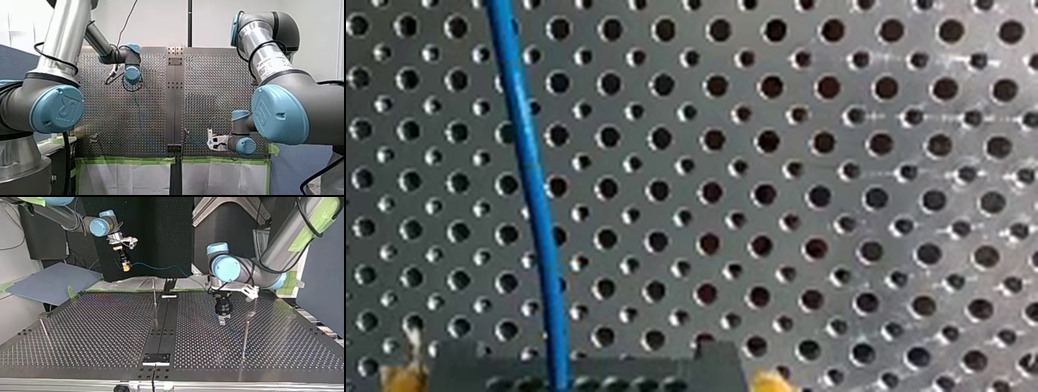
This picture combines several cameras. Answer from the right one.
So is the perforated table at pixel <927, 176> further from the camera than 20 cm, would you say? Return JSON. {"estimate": true}
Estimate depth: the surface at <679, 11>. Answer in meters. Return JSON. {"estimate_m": 0.362}
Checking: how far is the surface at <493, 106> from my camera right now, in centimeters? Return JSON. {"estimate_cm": 37.0}
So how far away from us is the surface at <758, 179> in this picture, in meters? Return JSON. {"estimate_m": 0.369}
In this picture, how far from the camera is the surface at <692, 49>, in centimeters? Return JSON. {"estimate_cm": 36.3}
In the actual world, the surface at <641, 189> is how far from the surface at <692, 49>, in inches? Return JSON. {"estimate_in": 2.2}
